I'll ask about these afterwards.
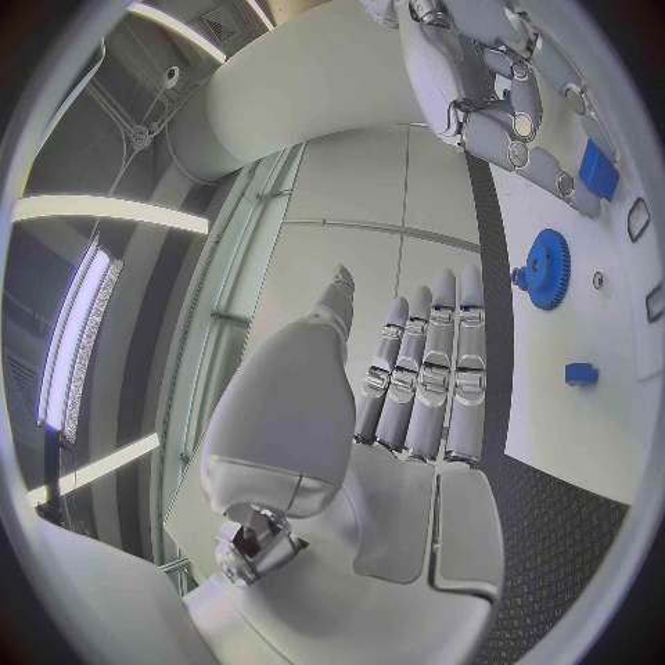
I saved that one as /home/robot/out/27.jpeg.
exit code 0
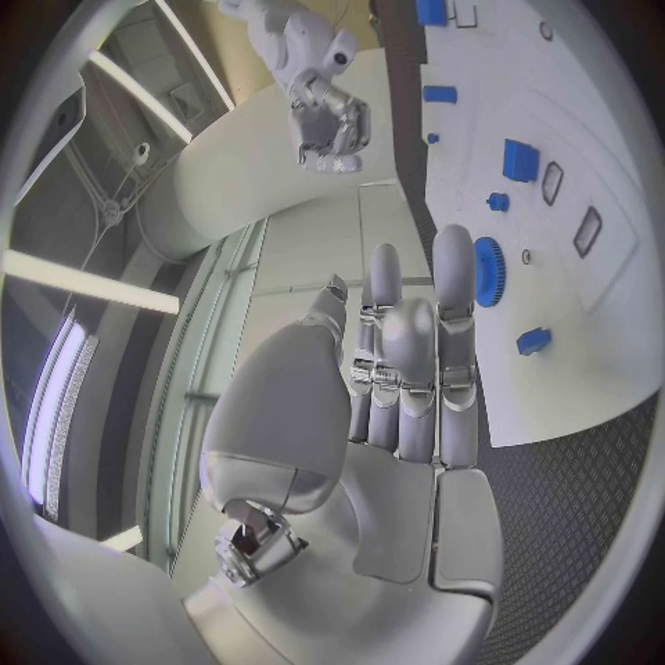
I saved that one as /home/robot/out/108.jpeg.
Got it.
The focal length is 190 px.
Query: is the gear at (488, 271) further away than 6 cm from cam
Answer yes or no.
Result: Yes.
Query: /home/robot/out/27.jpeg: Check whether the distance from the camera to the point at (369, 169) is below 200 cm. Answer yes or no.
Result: Yes.
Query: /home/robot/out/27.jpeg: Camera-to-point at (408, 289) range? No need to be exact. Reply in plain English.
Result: That's 92 cm.
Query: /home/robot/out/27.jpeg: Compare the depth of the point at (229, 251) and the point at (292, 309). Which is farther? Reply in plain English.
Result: The farther one is the point at (229, 251).
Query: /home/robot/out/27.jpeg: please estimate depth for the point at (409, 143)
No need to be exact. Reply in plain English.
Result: Roughly 102 cm from the viewpoint.
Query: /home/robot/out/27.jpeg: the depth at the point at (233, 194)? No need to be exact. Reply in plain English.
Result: Looks like 162 cm.
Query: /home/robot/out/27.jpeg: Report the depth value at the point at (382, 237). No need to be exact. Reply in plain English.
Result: It's 99 cm away.
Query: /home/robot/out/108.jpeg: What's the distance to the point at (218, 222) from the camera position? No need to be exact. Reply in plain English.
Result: 142 cm or so.
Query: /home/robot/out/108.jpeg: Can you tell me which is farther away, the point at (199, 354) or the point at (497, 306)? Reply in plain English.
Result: The farther one is the point at (199, 354).
